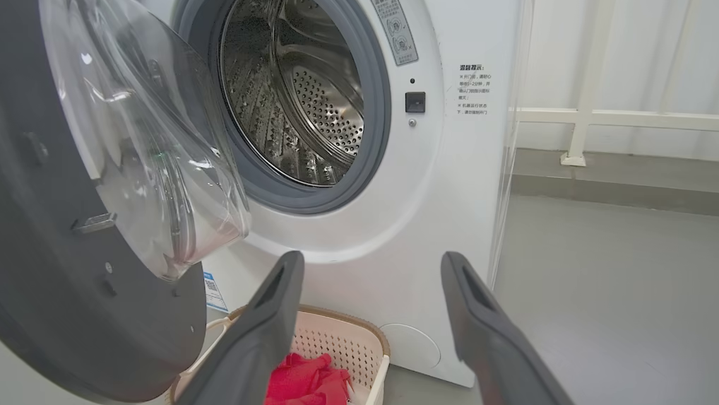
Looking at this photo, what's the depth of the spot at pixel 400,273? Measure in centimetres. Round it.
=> 49 cm from the camera.
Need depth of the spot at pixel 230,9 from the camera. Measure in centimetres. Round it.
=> It's about 53 cm away.
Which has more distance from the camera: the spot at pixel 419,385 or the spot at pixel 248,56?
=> The spot at pixel 248,56 sits farther back.
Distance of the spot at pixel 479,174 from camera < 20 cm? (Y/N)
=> N
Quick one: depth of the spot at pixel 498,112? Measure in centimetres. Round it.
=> Roughly 35 cm.
